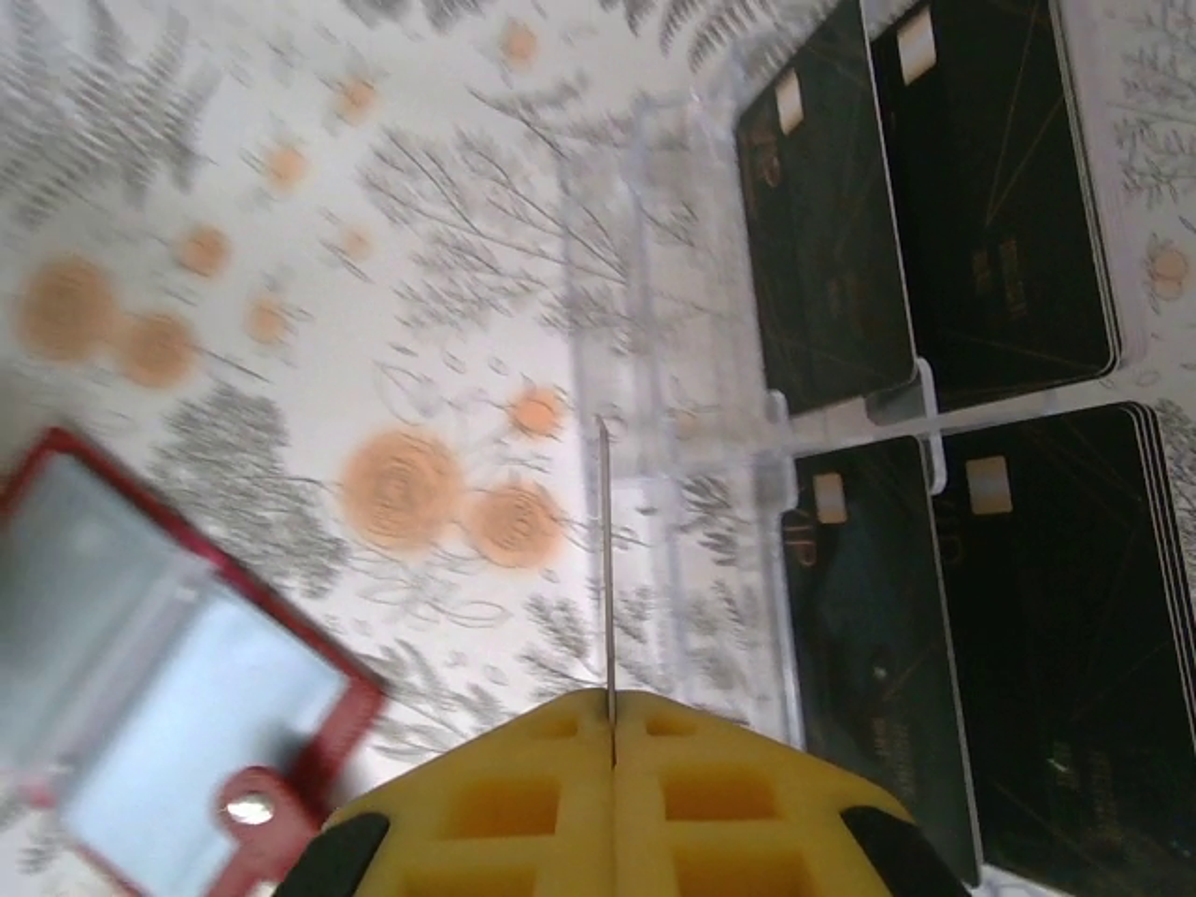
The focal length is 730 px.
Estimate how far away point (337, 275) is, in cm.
25.8
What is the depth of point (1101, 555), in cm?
12.3
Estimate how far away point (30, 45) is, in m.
0.282
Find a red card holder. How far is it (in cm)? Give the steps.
Pixel: (60, 755)
Edges: (41, 804), (238, 564)
Span in the image = sqrt((238 - 41)**2 + (804 - 564)**2) = 310 px
Real span ~ 10.6 cm
Distance = focal length * real span / span in the image = 730 * 10.6 / 310 = 25.0 cm
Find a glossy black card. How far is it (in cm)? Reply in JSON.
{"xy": [862, 559], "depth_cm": 15.6}
